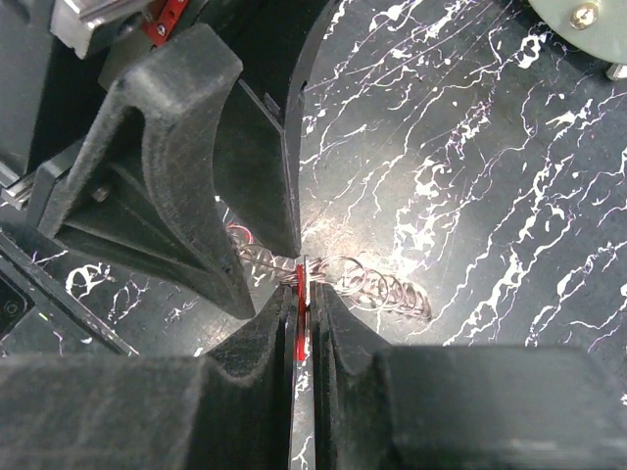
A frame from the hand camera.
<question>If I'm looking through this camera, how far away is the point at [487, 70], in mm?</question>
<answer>I'd estimate 424 mm.</answer>
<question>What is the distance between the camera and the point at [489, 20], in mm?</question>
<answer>I'd estimate 430 mm.</answer>
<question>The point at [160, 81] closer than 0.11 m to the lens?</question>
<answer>Yes</answer>
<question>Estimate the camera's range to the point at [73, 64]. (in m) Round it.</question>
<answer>Approximately 0.08 m.</answer>
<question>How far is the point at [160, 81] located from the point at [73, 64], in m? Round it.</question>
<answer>Roughly 0.03 m.</answer>
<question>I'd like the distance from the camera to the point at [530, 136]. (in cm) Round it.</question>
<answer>It's 42 cm away.</answer>
